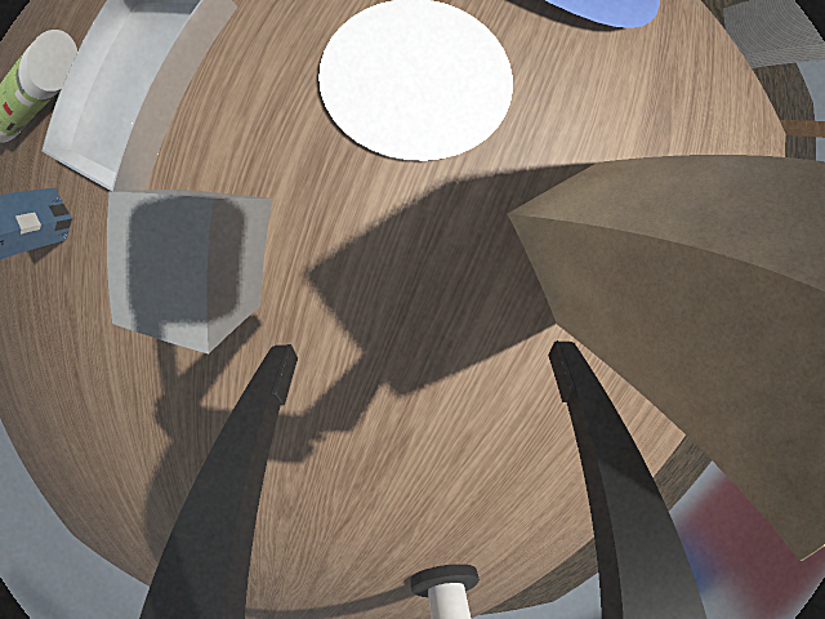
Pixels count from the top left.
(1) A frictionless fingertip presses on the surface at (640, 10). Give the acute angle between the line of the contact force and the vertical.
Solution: about 14°
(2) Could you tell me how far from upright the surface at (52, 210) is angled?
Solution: about 0°
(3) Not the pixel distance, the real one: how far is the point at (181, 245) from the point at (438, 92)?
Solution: about 5.4 inches
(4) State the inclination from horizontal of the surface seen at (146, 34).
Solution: about 0°
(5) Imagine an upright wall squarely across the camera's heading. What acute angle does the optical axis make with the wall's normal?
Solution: about 70°
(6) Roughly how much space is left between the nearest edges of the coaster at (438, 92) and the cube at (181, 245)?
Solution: about 2.0 inches
